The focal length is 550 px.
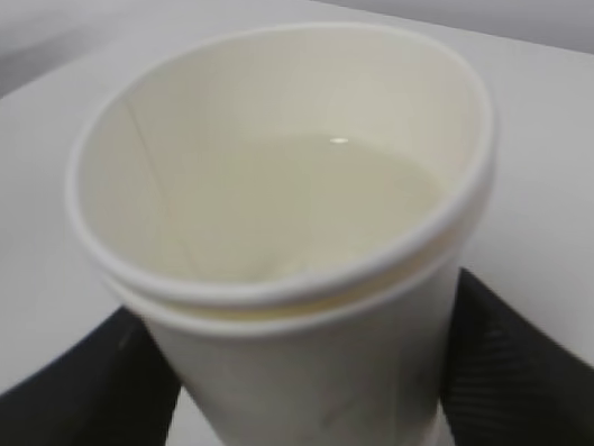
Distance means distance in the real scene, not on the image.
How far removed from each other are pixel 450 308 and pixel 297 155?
5.4 cm

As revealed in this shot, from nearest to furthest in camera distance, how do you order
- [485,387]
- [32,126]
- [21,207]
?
[485,387]
[21,207]
[32,126]

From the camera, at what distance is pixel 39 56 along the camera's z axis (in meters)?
0.390

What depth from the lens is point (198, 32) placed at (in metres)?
0.385

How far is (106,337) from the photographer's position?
0.092m

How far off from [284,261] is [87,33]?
0.339m

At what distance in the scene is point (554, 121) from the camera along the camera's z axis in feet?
0.811

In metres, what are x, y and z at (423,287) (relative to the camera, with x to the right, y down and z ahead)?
(0.019, 0.009, 0.081)

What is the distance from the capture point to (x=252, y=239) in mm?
144

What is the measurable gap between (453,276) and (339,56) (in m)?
0.056

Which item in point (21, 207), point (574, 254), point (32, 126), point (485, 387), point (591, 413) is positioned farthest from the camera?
point (32, 126)

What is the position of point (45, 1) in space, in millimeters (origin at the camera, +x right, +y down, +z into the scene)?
(-221, -195, 485)

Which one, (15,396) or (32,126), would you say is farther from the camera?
(32,126)

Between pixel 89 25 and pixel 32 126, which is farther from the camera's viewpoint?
pixel 89 25

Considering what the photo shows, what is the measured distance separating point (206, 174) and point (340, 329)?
0.214 ft

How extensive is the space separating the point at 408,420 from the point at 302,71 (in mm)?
78

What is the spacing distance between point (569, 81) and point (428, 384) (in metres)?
0.222

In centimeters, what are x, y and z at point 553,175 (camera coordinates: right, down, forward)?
(10.4, -1.9, 22.0)

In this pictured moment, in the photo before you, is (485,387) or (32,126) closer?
(485,387)

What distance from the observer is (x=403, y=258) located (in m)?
0.075

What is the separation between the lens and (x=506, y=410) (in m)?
0.085

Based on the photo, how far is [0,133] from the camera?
0.314 metres

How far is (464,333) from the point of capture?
101 mm
